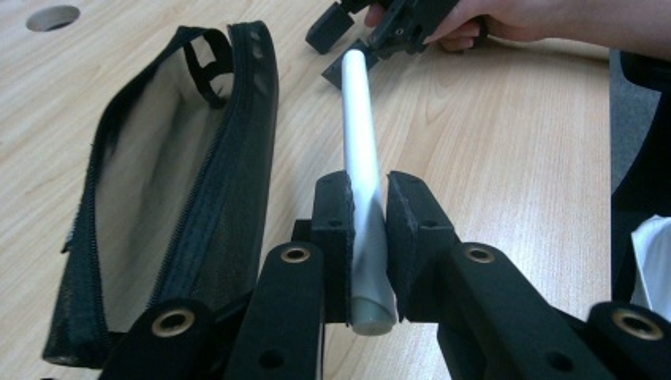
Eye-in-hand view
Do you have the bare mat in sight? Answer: No
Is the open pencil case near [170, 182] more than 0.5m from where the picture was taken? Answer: No
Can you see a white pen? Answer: Yes
